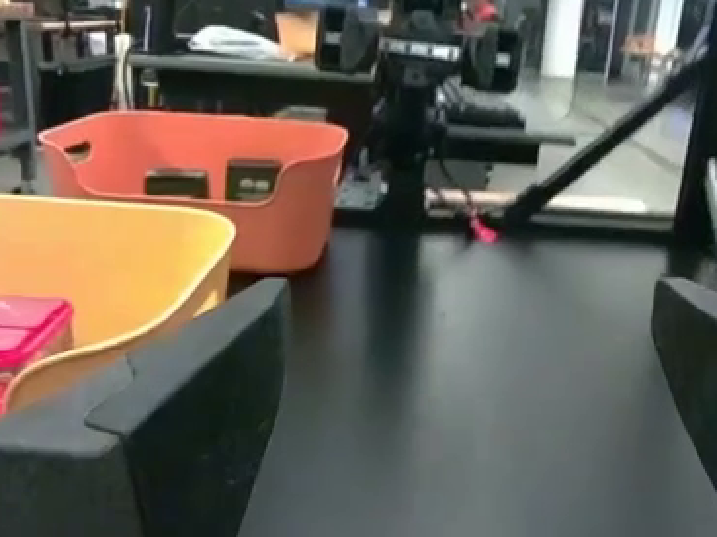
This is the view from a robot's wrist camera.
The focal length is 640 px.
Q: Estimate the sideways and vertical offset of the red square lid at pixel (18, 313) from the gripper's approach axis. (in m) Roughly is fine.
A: 0.23 meters left and 0.12 meters down
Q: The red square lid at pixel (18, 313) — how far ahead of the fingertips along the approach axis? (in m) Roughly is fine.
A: 0.20 meters
